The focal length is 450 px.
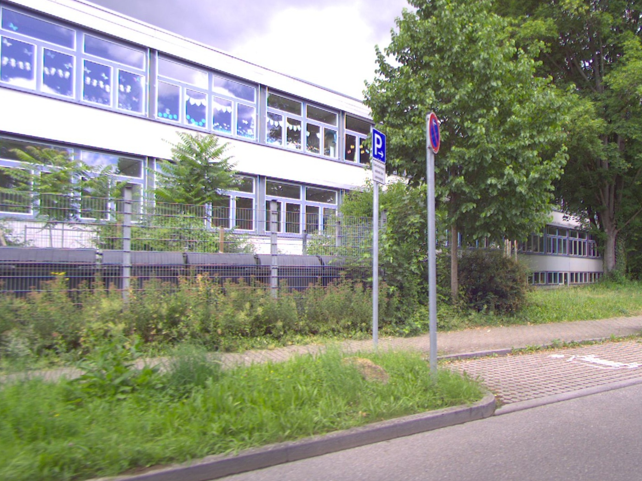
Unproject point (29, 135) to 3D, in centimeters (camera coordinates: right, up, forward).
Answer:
(-914, 316, 1531)

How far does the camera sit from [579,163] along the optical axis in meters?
20.1

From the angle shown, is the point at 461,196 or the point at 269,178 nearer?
the point at 461,196

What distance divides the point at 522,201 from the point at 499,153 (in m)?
1.10

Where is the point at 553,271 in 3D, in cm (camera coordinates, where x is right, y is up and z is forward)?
(2203, -286, 4110)

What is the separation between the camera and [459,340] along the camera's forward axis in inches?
302

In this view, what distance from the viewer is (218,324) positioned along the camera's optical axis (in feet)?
22.6

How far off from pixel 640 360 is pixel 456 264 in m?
5.02

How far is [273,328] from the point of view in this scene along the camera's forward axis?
7555 mm

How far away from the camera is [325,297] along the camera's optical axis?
317 inches

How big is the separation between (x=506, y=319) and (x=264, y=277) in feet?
18.2

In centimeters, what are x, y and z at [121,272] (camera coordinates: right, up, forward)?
(-320, -50, 759)

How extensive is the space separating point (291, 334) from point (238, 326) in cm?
101

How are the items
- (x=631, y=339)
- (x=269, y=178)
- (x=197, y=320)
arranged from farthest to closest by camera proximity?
(x=269, y=178), (x=631, y=339), (x=197, y=320)

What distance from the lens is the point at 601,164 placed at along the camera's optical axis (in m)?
20.5

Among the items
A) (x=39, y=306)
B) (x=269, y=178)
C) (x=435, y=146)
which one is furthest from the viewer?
(x=269, y=178)

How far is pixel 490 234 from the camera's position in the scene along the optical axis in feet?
30.3

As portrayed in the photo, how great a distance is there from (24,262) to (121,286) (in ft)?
5.02

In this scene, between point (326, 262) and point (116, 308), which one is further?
point (326, 262)

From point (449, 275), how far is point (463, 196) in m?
1.86

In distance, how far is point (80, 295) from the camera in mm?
6990

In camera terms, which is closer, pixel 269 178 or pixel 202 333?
pixel 202 333

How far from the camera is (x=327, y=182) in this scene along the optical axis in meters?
22.6
